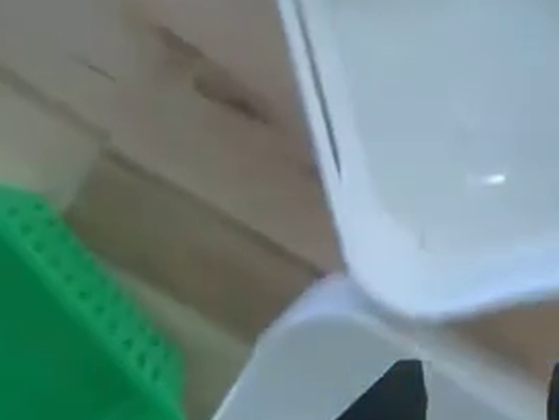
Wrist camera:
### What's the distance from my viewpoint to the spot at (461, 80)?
9.6 in or so.

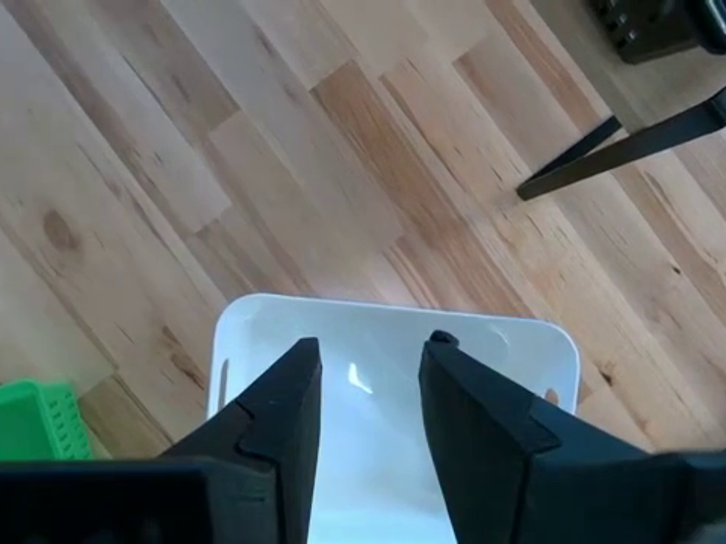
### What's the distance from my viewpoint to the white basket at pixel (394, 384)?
13.4 in or so.

